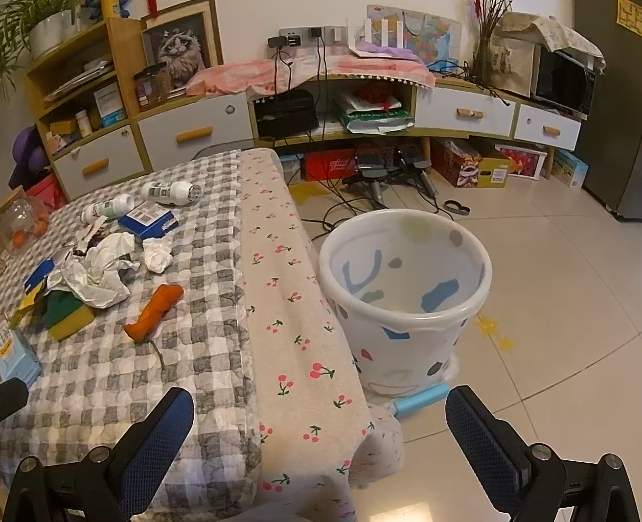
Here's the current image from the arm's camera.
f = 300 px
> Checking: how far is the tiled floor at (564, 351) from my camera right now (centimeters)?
51.6 centimeters
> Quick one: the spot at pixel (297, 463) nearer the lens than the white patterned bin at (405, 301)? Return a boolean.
true
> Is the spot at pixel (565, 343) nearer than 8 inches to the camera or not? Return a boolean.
false
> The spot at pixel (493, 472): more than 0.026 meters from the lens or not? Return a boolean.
true
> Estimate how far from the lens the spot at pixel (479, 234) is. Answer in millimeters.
841 millimeters
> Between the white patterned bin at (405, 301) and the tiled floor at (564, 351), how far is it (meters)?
0.467 meters
